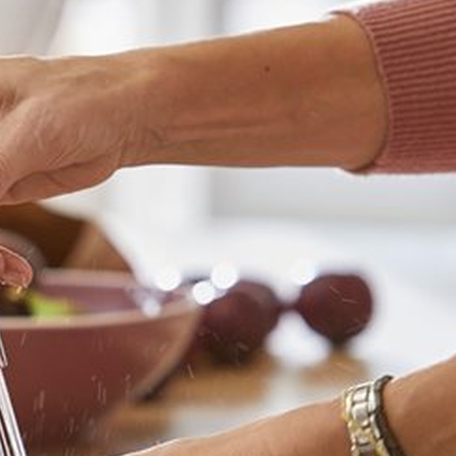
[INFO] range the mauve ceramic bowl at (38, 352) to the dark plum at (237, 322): 0.34 m
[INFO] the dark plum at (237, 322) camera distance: 2.07 m
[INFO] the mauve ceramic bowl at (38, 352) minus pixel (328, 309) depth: -0.37 m
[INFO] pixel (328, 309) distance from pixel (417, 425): 0.73 m
